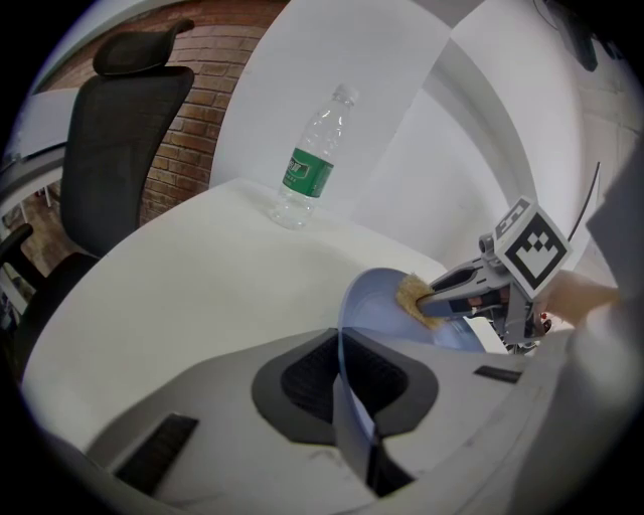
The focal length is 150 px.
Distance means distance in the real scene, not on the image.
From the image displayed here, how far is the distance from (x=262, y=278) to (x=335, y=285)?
89mm

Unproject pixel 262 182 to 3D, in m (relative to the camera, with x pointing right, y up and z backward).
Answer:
(-0.170, 0.182, -0.343)

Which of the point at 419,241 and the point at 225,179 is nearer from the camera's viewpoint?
the point at 225,179

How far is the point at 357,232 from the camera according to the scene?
0.38m

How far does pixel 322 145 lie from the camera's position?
6.94 inches

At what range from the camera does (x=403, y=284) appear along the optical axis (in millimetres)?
196

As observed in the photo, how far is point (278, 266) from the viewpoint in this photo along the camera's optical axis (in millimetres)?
167

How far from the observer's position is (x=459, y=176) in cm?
52.2

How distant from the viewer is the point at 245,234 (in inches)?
7.06

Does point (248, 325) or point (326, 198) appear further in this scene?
point (326, 198)

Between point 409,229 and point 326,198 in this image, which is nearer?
point 326,198

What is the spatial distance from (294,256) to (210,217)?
127mm

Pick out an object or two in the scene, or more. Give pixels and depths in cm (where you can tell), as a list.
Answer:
- black office chair [111, 142]
- green label [310, 160]: 17.8 cm
- sponge [413, 298]: 19.2 cm

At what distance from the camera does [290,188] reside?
0.20 metres

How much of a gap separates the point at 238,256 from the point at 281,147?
0.971 ft

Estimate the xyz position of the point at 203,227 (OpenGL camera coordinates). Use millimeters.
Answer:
(-152, 32, -151)

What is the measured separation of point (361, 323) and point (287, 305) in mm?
77

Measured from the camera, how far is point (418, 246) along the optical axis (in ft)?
2.42
